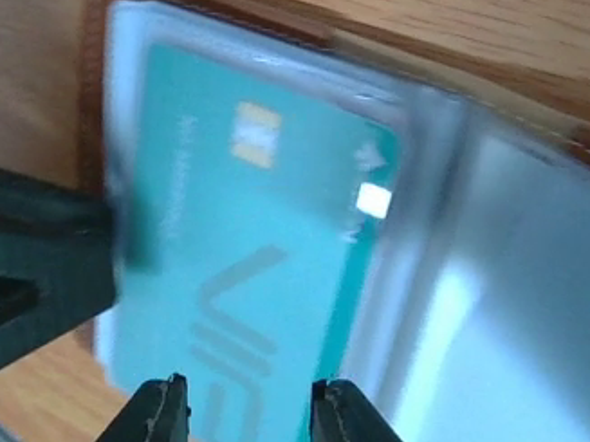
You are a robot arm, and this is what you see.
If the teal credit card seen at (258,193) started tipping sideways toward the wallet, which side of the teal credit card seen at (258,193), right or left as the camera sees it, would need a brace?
right
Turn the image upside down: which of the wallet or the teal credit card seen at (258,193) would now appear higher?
the wallet
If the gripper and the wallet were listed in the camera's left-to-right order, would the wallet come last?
yes
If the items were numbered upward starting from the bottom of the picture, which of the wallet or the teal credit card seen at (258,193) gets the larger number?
the teal credit card
